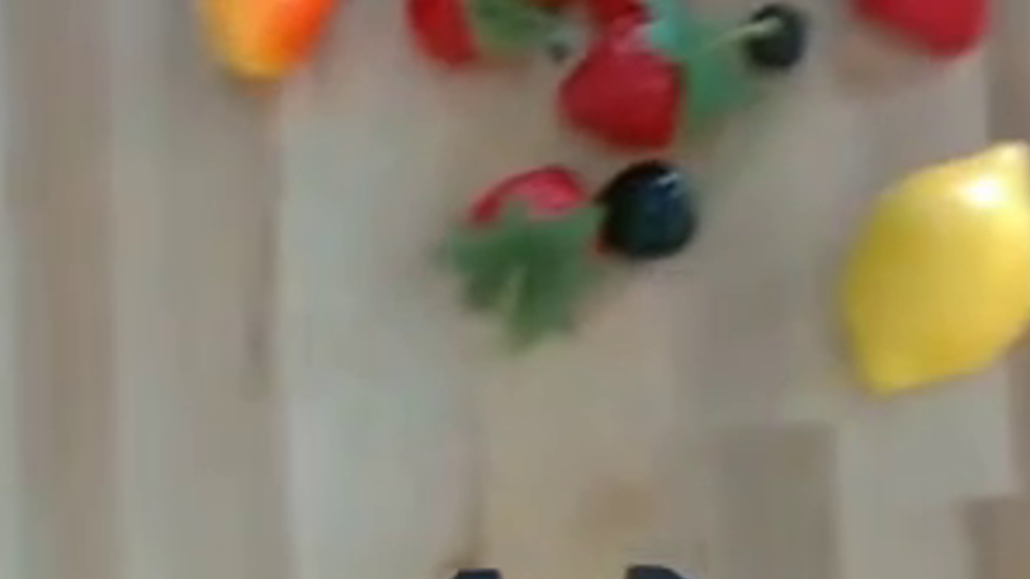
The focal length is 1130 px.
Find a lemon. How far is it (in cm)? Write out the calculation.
Position in the image: (951, 261)
Edges: (920, 171), (974, 372)
Apparent span = √((974 − 920)² + (372 − 171)²) = 208 px
Real span ≈ 4.6 cm
Distance from the camera = focal length × real span / apparent span = 1130 × 4.6 / 208 = 25.0 cm
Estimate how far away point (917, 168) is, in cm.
27.7
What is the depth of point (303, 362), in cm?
28.3
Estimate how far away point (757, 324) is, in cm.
27.7
